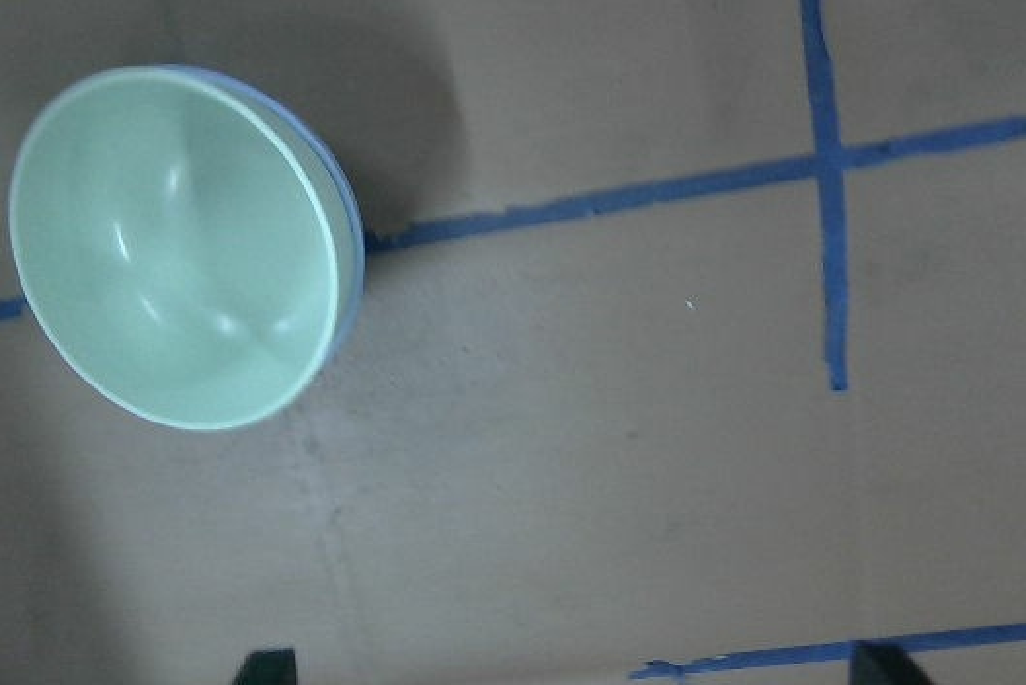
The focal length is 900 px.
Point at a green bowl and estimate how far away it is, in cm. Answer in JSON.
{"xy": [182, 219], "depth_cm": 38.6}
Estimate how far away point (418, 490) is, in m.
0.429
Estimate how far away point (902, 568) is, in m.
0.420
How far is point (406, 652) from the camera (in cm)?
46.1
